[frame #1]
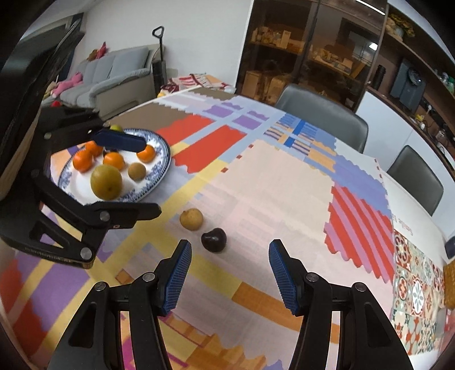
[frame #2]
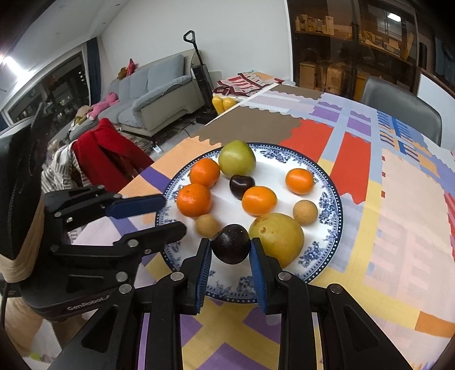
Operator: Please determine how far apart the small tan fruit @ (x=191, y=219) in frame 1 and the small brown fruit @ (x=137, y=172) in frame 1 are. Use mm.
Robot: 117
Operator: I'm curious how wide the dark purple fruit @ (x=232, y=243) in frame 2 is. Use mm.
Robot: 27
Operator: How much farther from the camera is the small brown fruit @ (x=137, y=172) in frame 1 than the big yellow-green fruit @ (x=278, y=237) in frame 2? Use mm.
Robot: 102
